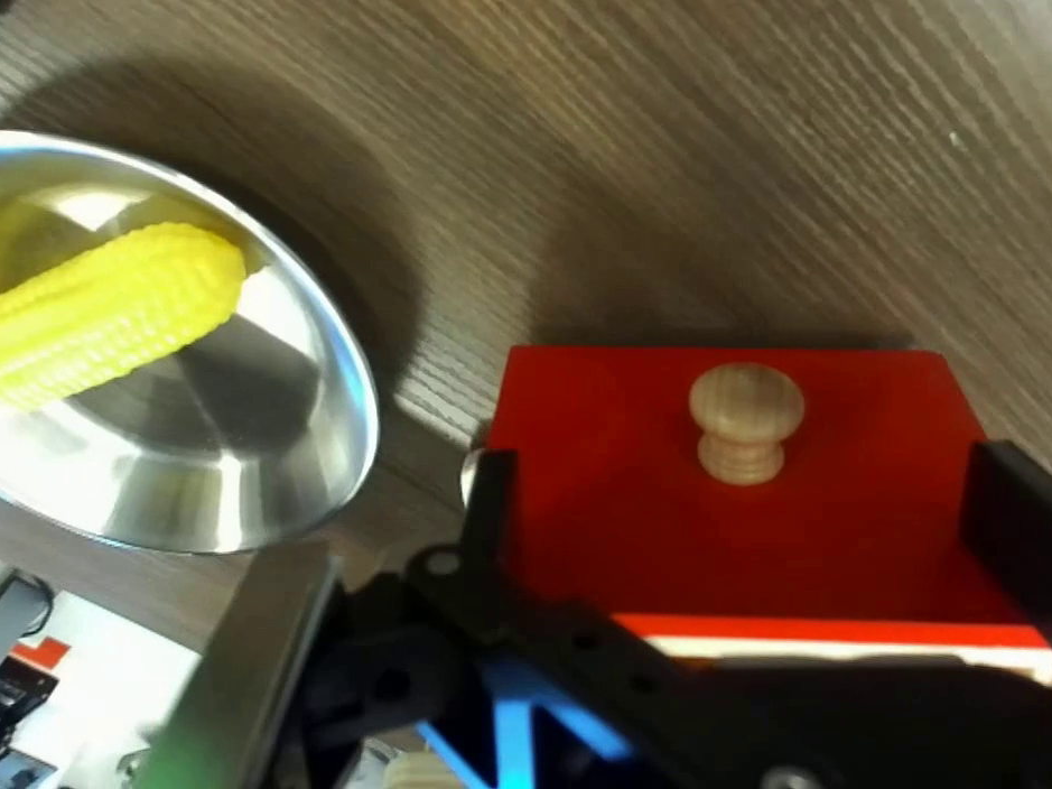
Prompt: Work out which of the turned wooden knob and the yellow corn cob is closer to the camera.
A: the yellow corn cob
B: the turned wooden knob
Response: B: the turned wooden knob

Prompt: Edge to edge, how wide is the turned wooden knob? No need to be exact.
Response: 21 mm

